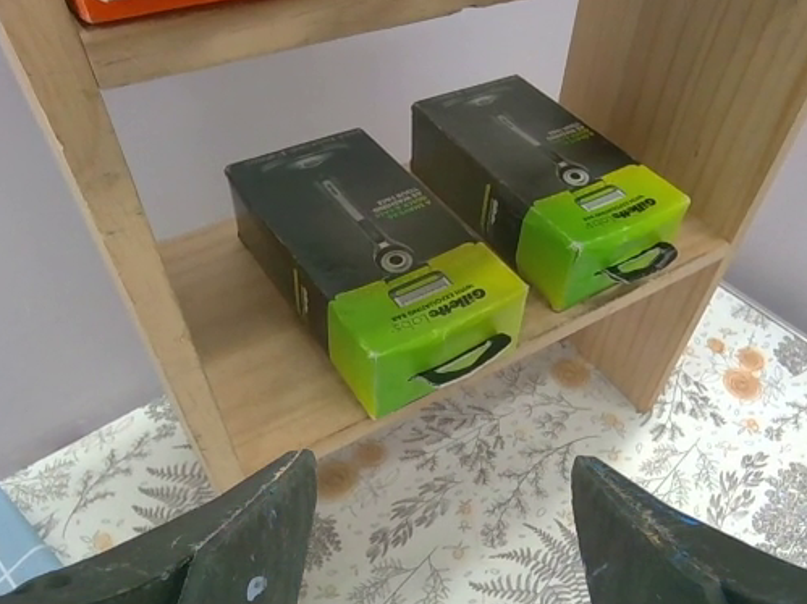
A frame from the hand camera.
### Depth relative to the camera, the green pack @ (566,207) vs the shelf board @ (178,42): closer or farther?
farther

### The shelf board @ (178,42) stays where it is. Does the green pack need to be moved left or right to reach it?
left

